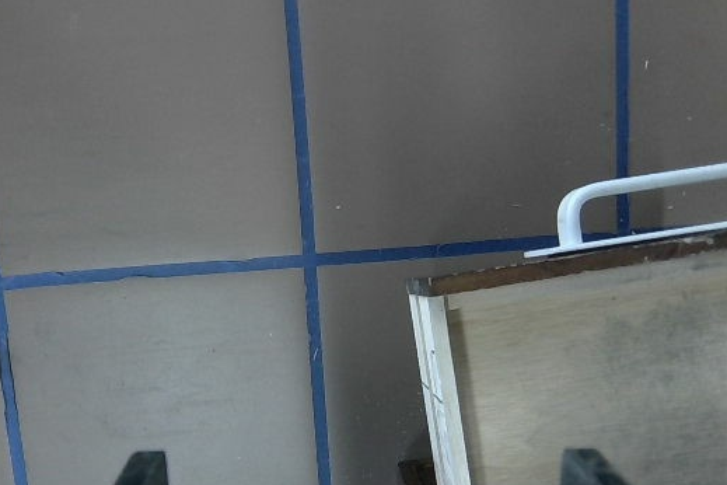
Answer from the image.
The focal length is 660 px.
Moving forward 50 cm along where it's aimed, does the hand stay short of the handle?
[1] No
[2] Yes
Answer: 1
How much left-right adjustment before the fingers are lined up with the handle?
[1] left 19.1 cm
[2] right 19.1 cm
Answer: 2
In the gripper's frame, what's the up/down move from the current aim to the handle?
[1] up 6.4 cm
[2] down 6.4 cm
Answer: 1
